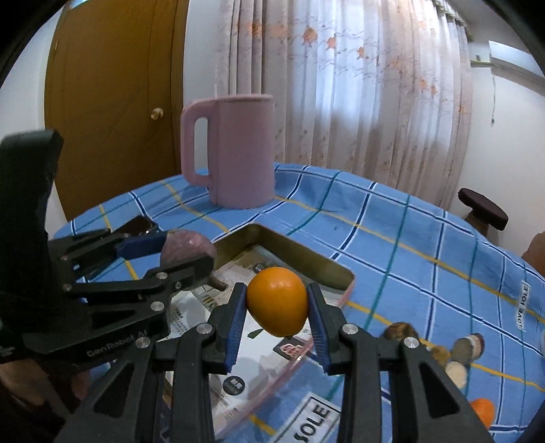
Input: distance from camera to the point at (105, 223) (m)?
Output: Roughly 0.301 m.
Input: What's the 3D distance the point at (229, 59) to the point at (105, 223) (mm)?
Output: It comes to 807 mm.
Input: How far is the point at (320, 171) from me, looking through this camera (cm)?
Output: Somewhere near 42.3 cm.
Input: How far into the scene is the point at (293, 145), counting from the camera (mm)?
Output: Maybe 1005 mm.
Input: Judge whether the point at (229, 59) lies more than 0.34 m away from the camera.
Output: yes
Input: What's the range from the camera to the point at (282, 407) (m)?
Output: Roughly 0.125 m.
